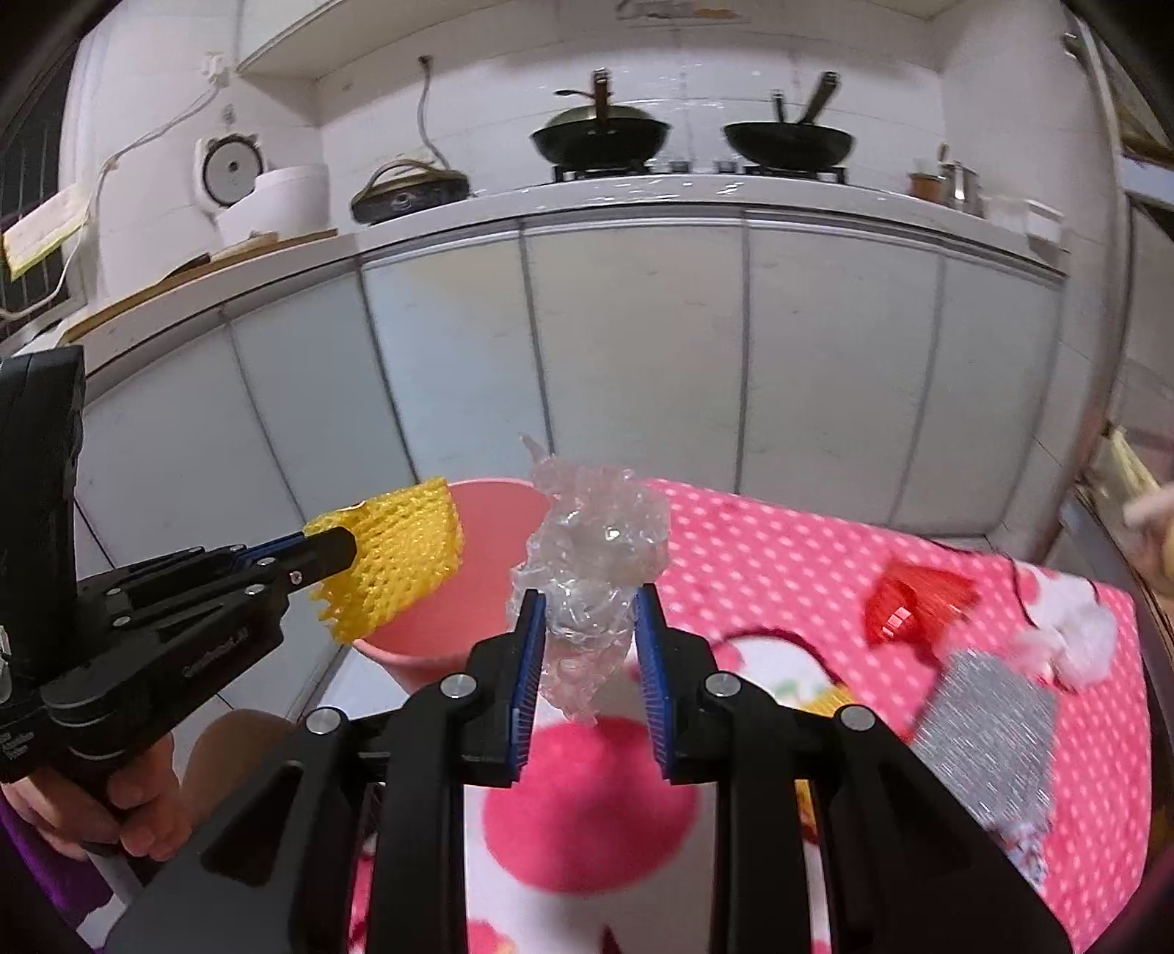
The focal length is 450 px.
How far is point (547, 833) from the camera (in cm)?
17.4
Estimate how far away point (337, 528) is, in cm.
17.3
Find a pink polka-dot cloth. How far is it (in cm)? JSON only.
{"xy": [752, 568], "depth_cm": 31.3}
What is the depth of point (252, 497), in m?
0.597
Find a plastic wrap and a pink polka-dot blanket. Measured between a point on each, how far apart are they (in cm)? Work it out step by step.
Plastic wrap: pixel (601, 541), depth ~ 12.7 cm
Pink polka-dot blanket: pixel (593, 856), depth ~ 16.3 cm
Offset across the image ~ 16.3 cm
Depth offset = 16.3 - 12.7 = 3.6 cm
Distance = sqrt(offset across the image**2 + depth offset**2) = sqrt(16.3**2 + 3.6**2) = 16.7 cm
